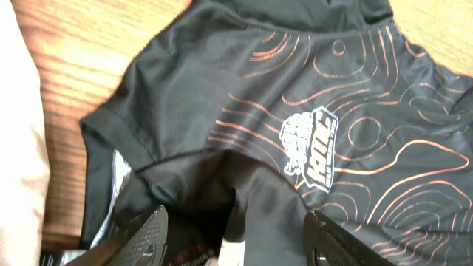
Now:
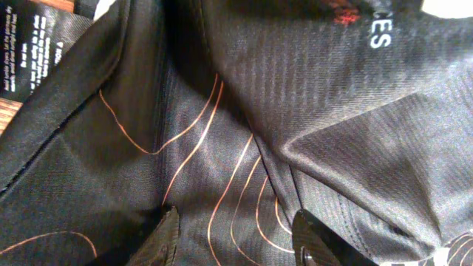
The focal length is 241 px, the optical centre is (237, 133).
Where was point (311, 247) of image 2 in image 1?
on the gripper
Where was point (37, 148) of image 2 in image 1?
out of view
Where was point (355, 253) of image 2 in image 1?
on the gripper
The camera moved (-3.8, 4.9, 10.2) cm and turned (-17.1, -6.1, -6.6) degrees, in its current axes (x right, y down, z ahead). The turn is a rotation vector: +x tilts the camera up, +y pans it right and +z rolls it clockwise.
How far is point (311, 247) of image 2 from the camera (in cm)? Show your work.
Same point in image 1: it moves with the camera, so can't triangulate
Estimated depth: about 7.5 cm
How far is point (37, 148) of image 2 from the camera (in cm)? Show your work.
Same point in image 1: out of view, so can't triangulate
Estimated depth: about 7.9 cm
